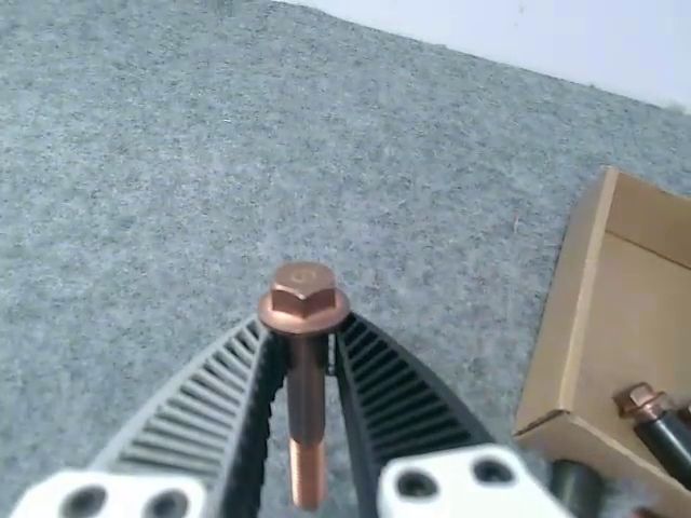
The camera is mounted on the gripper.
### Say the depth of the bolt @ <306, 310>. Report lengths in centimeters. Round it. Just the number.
12

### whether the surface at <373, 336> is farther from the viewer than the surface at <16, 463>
Nope.

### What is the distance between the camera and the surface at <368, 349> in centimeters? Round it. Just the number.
11

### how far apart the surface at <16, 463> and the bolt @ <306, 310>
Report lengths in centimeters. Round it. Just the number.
16

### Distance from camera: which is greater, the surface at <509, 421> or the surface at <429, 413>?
surface at <509, 421>

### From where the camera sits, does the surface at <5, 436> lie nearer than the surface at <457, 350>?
Yep.

